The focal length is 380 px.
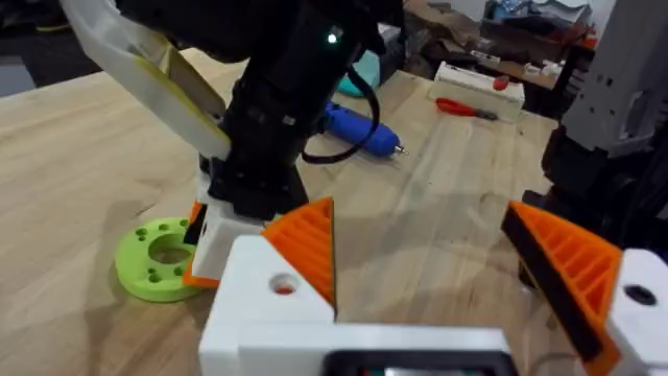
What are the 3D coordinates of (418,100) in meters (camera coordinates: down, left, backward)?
(-0.187, -0.179, -0.780)

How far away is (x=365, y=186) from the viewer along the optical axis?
499mm

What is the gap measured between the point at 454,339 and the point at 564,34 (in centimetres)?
198.0

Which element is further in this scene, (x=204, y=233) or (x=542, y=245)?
(x=204, y=233)

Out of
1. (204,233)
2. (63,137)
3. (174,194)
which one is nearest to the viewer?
(204,233)

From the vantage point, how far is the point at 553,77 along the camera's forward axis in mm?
1571

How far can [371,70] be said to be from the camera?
2.454 feet

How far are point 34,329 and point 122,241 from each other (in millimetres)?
85

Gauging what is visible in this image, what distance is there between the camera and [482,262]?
41.9 cm

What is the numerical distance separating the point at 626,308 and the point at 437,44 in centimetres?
184.3

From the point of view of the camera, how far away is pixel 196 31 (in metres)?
0.198

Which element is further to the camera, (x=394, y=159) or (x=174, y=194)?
(x=394, y=159)

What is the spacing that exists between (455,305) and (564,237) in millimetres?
245

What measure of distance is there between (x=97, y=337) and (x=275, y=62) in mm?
237

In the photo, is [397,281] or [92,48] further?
[397,281]

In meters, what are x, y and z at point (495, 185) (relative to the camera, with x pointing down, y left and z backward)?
(-0.009, -0.241, -0.558)

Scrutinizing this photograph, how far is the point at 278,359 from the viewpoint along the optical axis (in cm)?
8.6

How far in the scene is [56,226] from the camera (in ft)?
1.169

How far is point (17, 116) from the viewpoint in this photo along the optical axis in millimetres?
489

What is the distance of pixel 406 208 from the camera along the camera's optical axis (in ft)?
1.561

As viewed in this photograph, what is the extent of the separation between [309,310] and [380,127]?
1.579 ft

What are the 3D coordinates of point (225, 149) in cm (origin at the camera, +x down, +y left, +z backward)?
(-2.6, 6.4, -23.1)

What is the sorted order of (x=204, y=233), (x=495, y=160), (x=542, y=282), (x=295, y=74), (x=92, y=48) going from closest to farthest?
1. (x=542, y=282)
2. (x=92, y=48)
3. (x=295, y=74)
4. (x=204, y=233)
5. (x=495, y=160)
